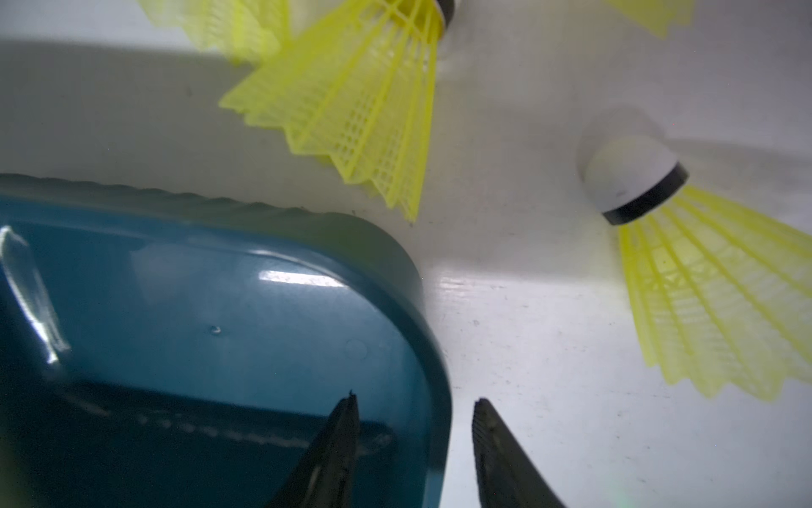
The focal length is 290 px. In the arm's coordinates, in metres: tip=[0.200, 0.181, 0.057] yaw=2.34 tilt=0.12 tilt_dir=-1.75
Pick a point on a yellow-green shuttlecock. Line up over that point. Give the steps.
Yellow-green shuttlecock: pixel (215, 28)
Where the gripper would land: (415, 318)
Error right in the image ~ -0.075 m
Error up in the image ~ 0.115 m
Image right, in the arm's axes = (cos(yaw), sin(yaw)) = (cos(2.34), sin(2.34)) = (-0.696, 0.718)
Image up, in the arm's axes = (-sin(yaw), cos(yaw)) = (-0.718, -0.696)
Move = error right * image right + error up * image up = -0.075 * (-0.696, 0.718) + 0.115 * (-0.718, -0.696) = (-0.030, -0.134) m
Target = tip + move = (0.200, 0.181) + (-0.030, -0.134) = (0.170, 0.047) m
Length of the move = sqrt((-0.030)**2 + (-0.134)**2) = 0.137 m
Already lined up (within 0.02 m)? 0.137 >= 0.02, so no
